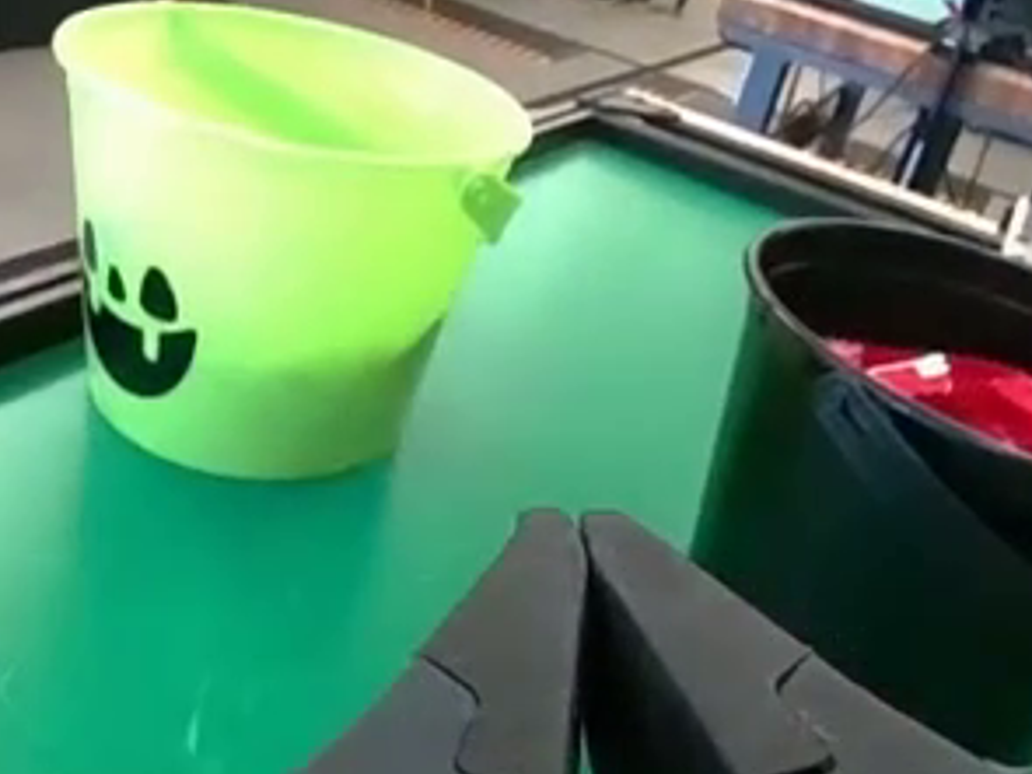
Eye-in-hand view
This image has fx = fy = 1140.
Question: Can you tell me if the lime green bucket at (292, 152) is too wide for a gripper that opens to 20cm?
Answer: No.

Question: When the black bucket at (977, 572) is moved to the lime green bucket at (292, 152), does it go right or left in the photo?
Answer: Left.

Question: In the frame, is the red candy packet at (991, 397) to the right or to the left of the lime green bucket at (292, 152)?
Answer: Right.

